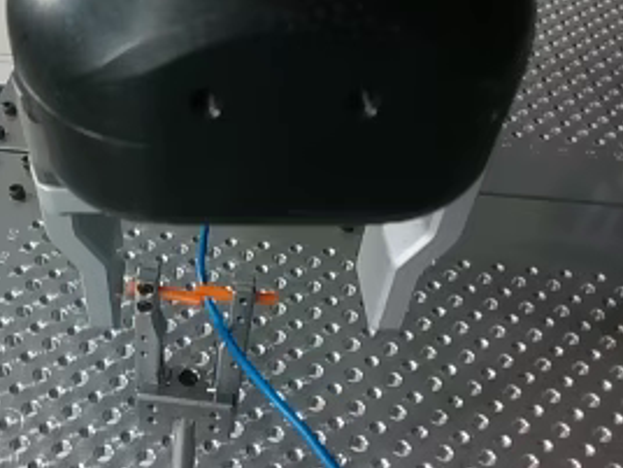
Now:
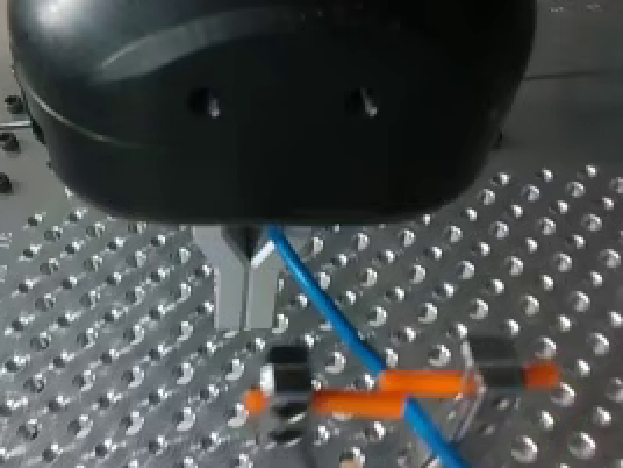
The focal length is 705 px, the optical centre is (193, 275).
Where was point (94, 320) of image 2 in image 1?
[67, 304]
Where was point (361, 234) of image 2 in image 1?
[284, 277]
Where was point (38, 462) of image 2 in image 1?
[4, 395]
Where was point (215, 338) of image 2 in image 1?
[155, 332]
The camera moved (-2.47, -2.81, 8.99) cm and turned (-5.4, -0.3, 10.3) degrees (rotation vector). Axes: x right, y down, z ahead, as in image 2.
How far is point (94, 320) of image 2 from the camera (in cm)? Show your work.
In image 1: (67, 304)
Lens distortion: small
With the camera's turn undone = (67, 304) rotated by (5.4, 0.3, -10.3) degrees = (72, 260)
Parallax in y = 260 − 320 = -60 px
Pixels from centre = 260 − 275 = -15 px
Depth = (focal length × move down − pixels from centre × move ahead) ÷ parallax = (705 × (-2.81) − (-15) × 8.99) ÷ (-60) = (-1981.05 − (-134.85)) ÷ (-60) = -1846.2 ÷ (-60) = 30.8 cm
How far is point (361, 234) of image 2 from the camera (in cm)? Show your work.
In image 1: (284, 277)
Lens distortion: small
With the camera's turn undone = (284, 277) rotated by (5.4, 0.3, -10.3) degrees = (281, 194)
Parallax in x = 281 − 361 = -80 px
Pixels from centre = 281 − 193 = 88 px
Depth = (focal length × move right − pixels from centre × move ahead) ÷ parallax = (705 × (-2.47) − 88 × 8.99) ÷ (-80) = (-1741.35 − 791.12) ÷ (-80) = -2532.47 ÷ (-80) = 31.7 cm
